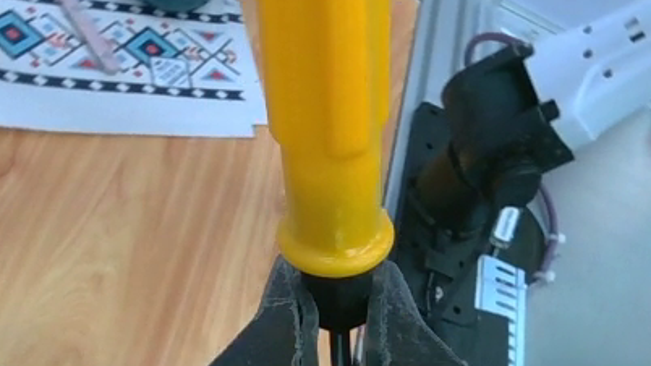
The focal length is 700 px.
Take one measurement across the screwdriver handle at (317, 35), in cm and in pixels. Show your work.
Real size ≈ 1.7 cm
Edges: (259, 36), (388, 35)
Size in the image = √((388 - 259)² + (36 - 35)²) = 129 px
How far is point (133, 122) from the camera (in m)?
0.49
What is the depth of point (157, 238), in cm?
45.2
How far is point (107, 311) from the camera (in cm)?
41.5
